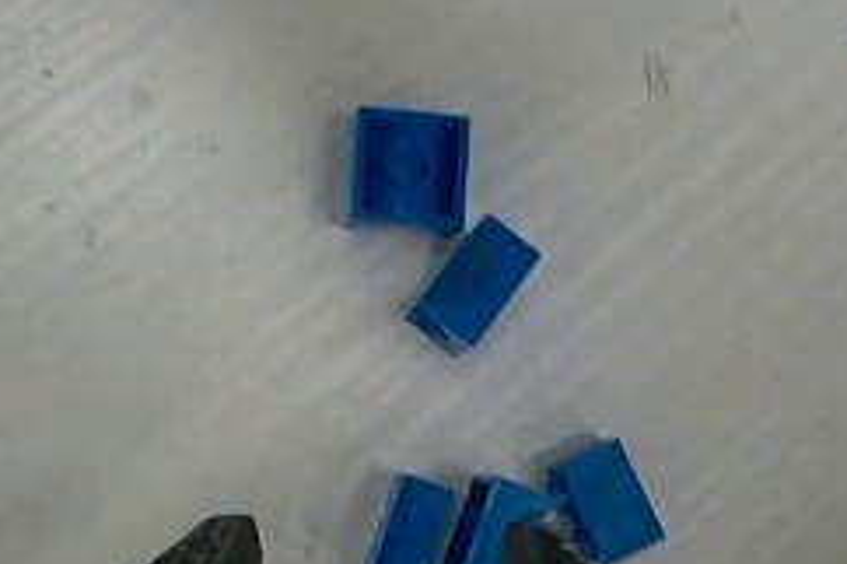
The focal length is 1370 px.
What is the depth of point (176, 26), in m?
0.193
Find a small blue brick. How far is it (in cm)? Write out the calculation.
Location: (488, 267)
Edge pixels: (436, 338), (515, 231)
Apparent span = √((515 − 436)² + (338 − 231)²) = 133 px
Physical span ≈ 1.8 cm
Distance from the camera = focal length × physical span ÷ apparent span = 1370 × 1.8 ÷ 133 = 18.5 cm
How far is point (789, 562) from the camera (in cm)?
20.3
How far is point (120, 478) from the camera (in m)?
0.189
